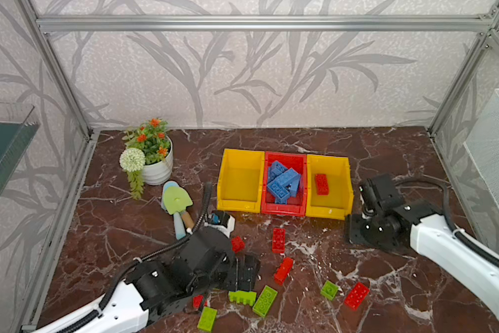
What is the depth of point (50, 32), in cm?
97.1
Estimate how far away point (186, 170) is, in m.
1.125
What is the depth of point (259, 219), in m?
1.013
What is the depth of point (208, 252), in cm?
57.9
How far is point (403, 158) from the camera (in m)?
1.164
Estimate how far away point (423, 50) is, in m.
1.054
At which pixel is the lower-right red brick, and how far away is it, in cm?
(356, 296), 86.4 cm
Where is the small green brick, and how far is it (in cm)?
(330, 290), 87.4 cm
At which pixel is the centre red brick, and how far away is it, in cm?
(283, 271), 88.9 cm
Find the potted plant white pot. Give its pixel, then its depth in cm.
(147, 157), 98.3 cm
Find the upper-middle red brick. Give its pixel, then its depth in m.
(278, 236), 0.964 m
